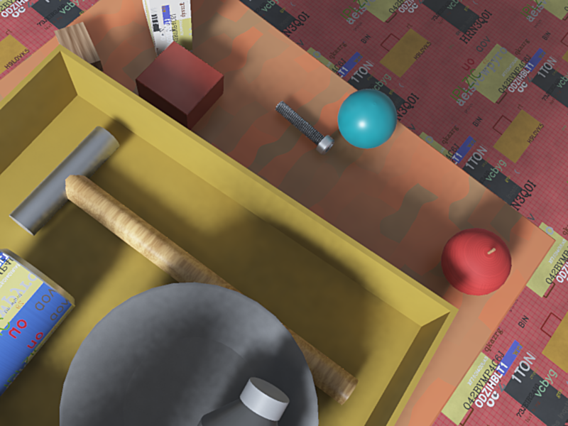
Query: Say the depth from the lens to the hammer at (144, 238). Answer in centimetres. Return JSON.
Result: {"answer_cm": 51.8}
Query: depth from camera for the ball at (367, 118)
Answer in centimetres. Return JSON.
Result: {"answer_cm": 55.4}
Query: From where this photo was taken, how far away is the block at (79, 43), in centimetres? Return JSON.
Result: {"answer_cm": 58.8}
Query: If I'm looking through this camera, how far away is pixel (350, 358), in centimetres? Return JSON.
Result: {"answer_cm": 52.7}
